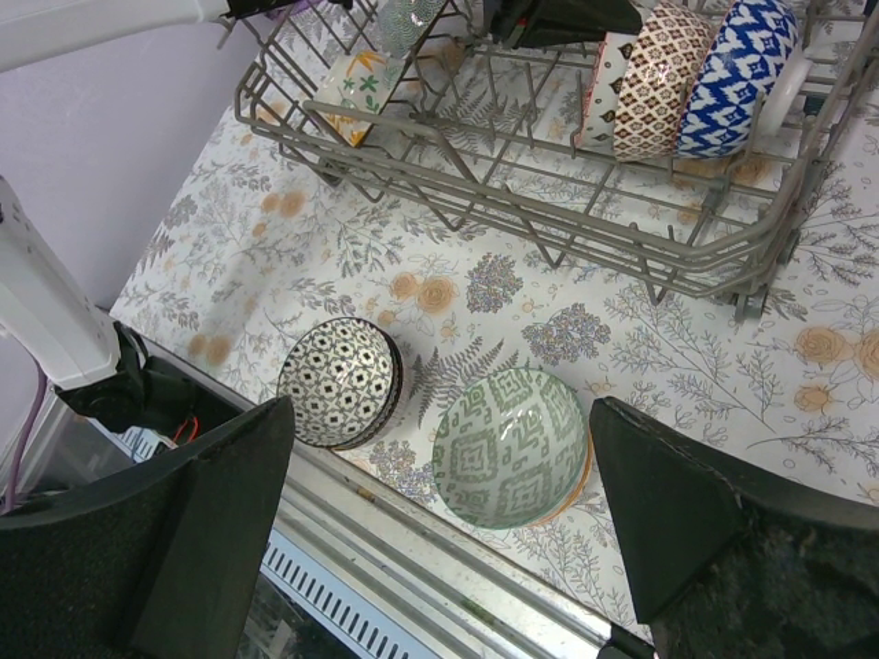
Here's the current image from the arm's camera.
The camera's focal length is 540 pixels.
**how far left or right do the fingers have to go to be in line with the blue-and-white bowl at pixel <758, 35>
Give it in meters. Return JSON. Use signs: + is right.**
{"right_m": 0.191}

**Find the depth of the blue-and-white bowl at pixel <758, 35>. Give it in meters. Return JSON.**
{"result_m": 0.323}

